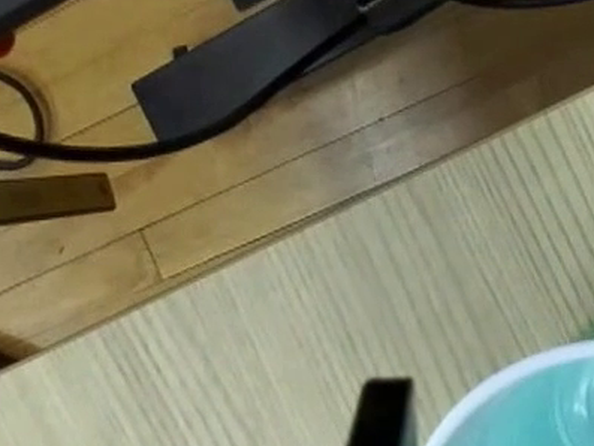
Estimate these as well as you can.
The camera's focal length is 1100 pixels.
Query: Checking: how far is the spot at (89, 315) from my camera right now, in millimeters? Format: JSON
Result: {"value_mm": 1276}
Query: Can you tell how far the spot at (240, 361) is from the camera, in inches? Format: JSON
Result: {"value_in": 14.2}
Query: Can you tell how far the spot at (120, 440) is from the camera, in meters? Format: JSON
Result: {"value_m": 0.378}
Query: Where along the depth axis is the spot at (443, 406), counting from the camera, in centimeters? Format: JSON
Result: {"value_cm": 33.6}
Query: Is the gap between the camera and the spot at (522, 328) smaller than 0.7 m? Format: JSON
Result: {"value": true}
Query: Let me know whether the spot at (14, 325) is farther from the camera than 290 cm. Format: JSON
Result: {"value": false}
